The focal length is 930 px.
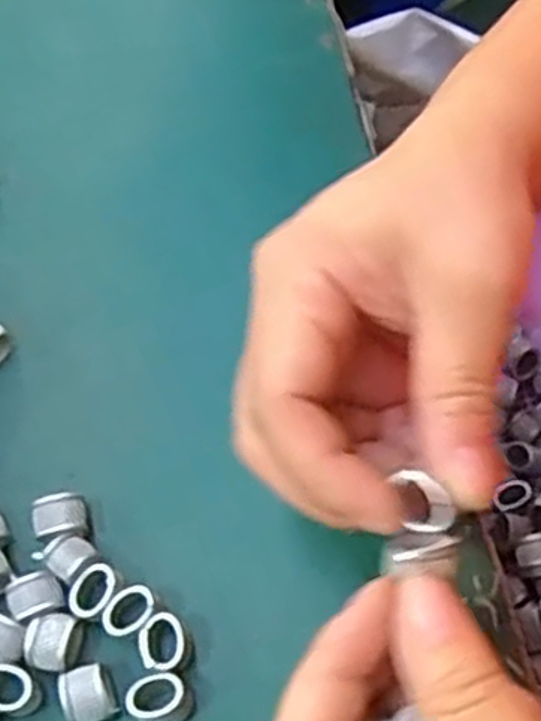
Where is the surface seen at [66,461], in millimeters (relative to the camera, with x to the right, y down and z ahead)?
(-68, 34, 318)

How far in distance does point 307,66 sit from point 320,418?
0.201 m

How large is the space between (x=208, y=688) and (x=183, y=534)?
0.160ft

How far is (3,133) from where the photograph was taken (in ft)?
1.237

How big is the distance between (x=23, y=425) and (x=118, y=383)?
0.115 ft

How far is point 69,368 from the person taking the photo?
13.16 inches

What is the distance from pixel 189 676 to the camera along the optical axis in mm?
282

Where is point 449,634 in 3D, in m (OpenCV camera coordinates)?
(0.040, 0.062, 0.205)

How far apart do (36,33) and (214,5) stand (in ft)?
0.246

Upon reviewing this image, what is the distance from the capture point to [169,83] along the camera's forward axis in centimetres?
38.0

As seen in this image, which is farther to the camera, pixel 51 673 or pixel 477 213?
pixel 51 673

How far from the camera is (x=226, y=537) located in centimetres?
29.9

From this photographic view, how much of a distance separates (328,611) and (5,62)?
26.1 cm

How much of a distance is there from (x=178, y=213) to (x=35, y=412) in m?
0.092

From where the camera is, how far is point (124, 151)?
1.204 ft

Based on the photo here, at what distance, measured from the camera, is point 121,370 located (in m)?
0.333

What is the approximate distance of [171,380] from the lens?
0.331 meters

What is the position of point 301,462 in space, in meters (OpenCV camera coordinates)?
(0.008, 0.025, 0.222)

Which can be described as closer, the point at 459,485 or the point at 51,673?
the point at 459,485

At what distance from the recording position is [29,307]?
344mm
